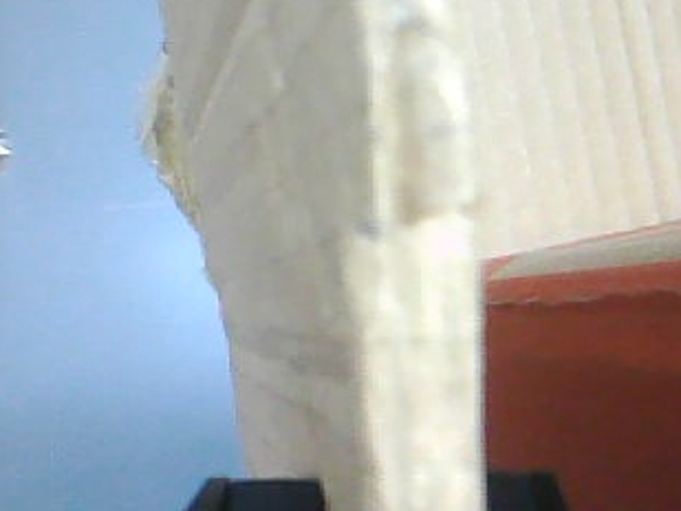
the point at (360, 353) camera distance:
88 millimeters
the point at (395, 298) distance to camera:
86 millimeters
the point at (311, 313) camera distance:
109 millimeters
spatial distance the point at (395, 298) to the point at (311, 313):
24 millimeters
